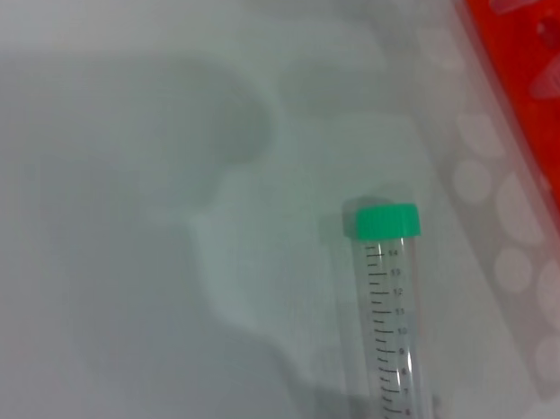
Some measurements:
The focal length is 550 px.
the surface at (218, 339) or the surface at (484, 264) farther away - the surface at (484, 264)
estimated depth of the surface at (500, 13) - 7.6 in
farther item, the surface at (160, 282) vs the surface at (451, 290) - the surface at (451, 290)
